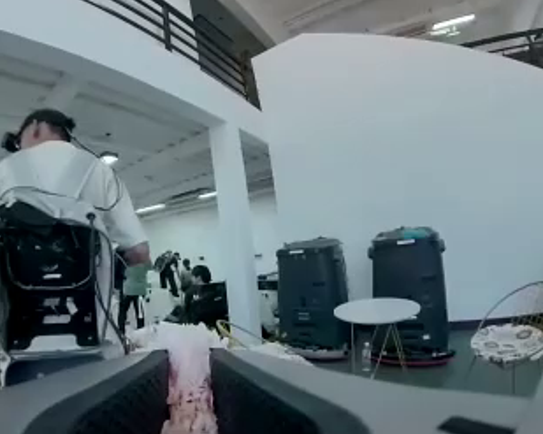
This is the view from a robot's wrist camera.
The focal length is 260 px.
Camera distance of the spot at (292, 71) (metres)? 3.331
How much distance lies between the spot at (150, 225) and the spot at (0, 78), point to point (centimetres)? 565.2
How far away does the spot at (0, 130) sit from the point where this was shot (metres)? 1.723
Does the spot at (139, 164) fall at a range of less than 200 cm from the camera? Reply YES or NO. NO
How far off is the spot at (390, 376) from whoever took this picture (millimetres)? 1897
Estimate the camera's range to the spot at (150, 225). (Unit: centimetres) 656.4
